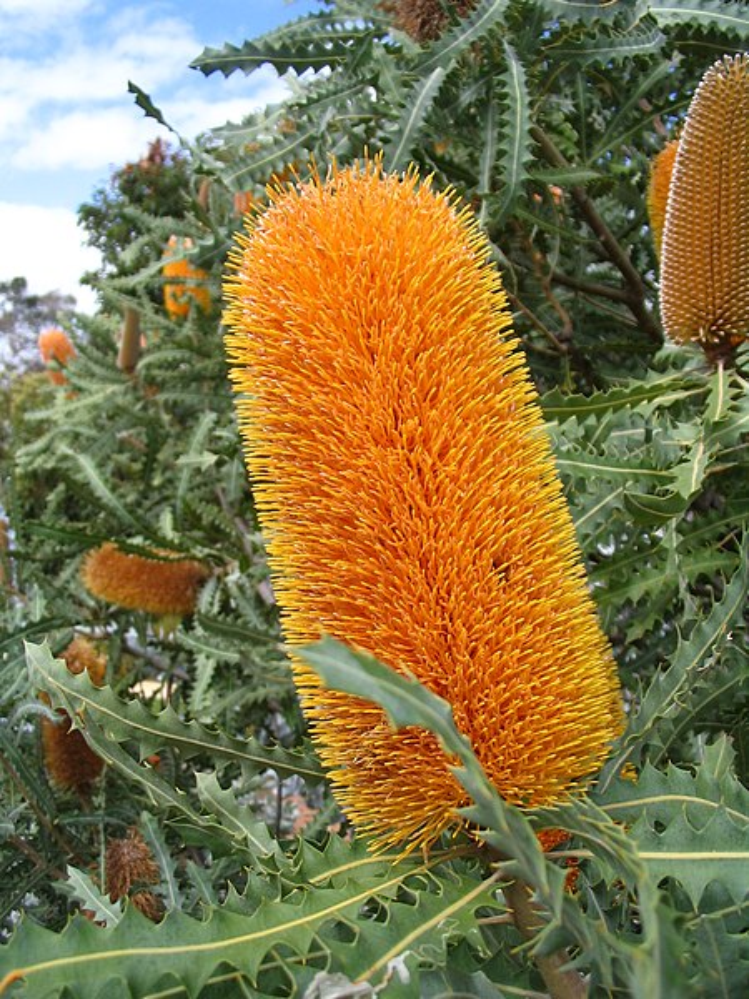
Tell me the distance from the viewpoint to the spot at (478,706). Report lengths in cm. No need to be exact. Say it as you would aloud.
thirty-nine centimetres
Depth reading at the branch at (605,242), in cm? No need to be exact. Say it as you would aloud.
seventy centimetres
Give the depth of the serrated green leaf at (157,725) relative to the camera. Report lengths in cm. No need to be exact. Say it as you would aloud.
forty-three centimetres
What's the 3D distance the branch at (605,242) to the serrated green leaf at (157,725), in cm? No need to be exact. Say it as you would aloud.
thirty-eight centimetres
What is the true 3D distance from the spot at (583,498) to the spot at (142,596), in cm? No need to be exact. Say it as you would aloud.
thirty-four centimetres
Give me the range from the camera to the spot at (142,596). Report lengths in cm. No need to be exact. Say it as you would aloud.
eighty centimetres
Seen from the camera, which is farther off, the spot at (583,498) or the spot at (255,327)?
the spot at (583,498)
